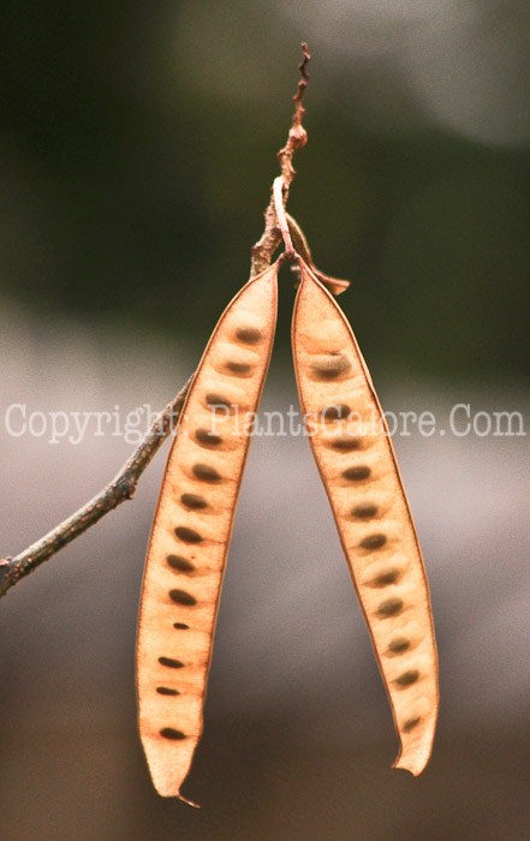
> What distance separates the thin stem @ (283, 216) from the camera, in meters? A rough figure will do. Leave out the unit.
0.26
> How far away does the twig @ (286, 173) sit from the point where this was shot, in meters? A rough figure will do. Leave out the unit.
0.27
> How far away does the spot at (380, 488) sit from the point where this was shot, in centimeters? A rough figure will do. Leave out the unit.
26
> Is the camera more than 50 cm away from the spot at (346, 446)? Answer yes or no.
no
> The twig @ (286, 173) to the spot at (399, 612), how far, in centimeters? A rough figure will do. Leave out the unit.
11
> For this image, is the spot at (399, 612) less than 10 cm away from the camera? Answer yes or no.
no
